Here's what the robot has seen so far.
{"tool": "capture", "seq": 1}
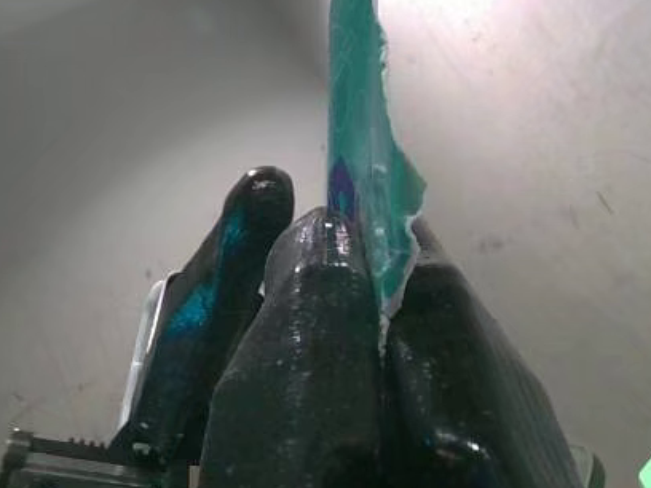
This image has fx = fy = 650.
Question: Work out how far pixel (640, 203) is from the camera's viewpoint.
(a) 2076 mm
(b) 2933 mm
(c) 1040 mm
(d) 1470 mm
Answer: (c) 1040 mm

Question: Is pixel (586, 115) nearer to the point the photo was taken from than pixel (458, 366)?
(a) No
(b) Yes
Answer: (a) No

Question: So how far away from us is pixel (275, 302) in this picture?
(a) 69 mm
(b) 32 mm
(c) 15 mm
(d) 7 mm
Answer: (a) 69 mm

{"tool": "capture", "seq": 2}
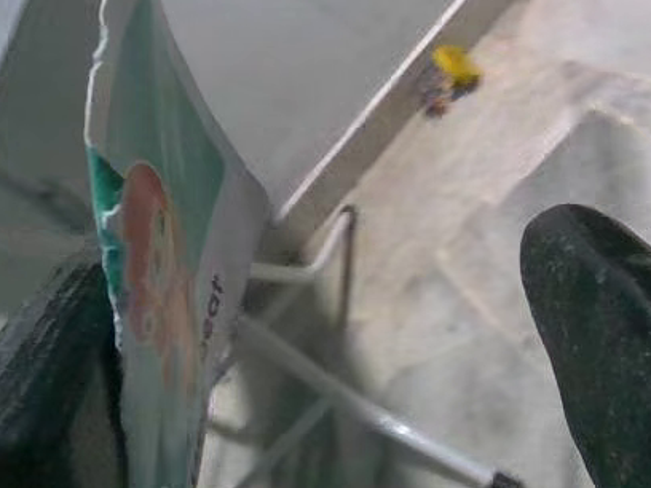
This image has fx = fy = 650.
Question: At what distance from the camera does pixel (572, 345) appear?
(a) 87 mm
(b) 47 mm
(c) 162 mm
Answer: (a) 87 mm

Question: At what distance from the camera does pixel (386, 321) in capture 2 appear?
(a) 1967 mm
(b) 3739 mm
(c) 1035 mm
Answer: (c) 1035 mm

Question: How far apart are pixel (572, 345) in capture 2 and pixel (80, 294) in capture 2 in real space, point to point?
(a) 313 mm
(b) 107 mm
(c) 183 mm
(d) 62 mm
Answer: (d) 62 mm

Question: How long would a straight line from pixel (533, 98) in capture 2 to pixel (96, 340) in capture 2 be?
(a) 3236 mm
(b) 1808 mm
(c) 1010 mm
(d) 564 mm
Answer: (c) 1010 mm

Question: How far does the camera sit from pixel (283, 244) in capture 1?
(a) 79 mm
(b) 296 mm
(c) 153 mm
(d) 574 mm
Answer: (a) 79 mm

